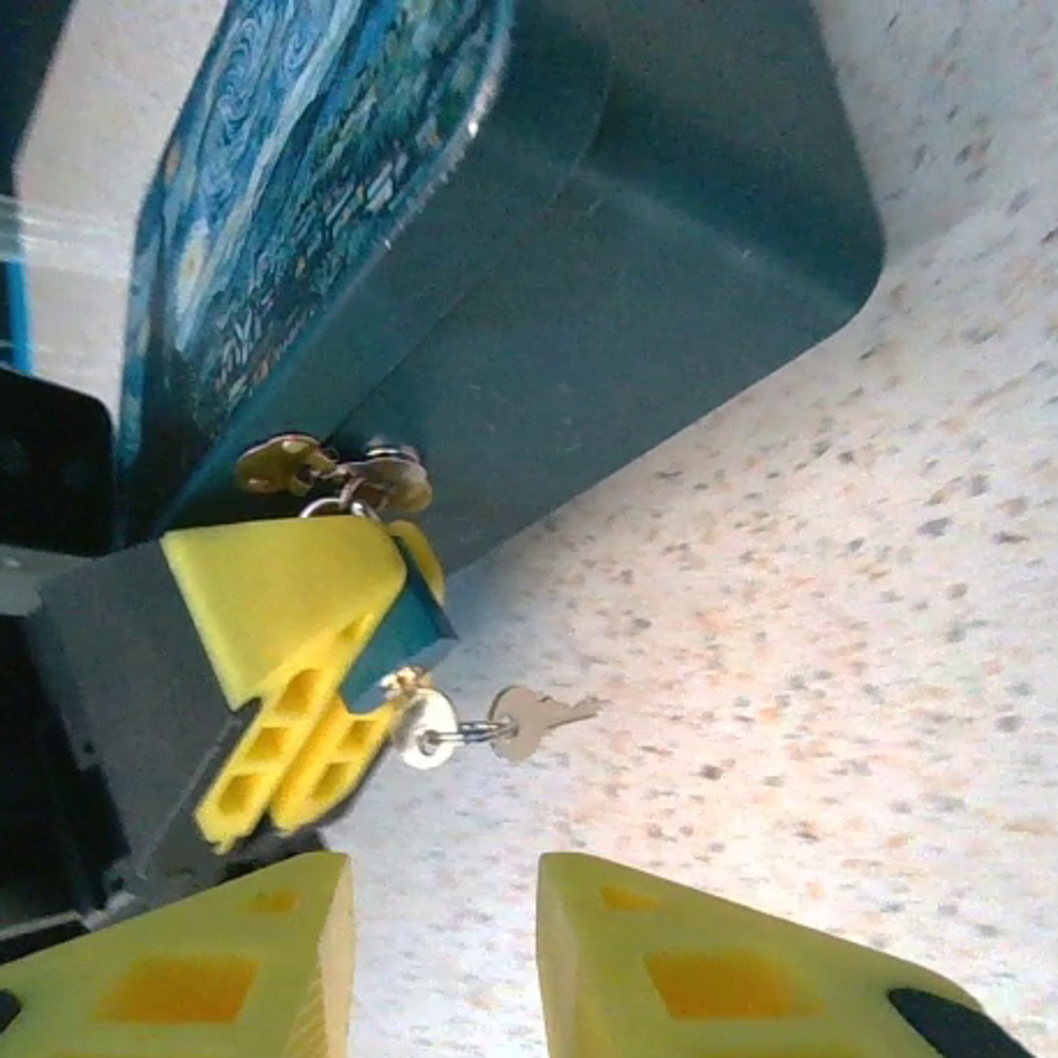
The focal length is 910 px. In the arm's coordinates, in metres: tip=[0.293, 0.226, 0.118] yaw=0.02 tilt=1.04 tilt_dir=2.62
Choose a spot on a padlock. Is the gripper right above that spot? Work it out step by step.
Padlock: pixel (407, 641)
Where the gripper would land: (970, 760)
Offset right in the picture ≈ -0.059 m
Offset up in the picture ≈ 0.021 m
Picture right, in the arm's axes = (cos(yaw), sin(yaw)) = (cos(0.02), sin(0.02)) = (1.000, 0.020)
Picture up, in the arm's axes = (-sin(yaw), cos(yaw)) = (-0.020, 1.000)
Move = offset right * picture right + offset up * picture up = -0.059 * (1.000, 0.020) + 0.021 * (-0.020, 1.000) = (-0.059, 0.020) m
Goal = tip + move = (0.293, 0.226) + (-0.059, 0.020) = (0.234, 0.246) m
Distance to move = sqrt((-0.059)^2 + 0.020^2) = 0.062 m
Lined up (within 0.02 m)? 0.062 >= 0.02, so no
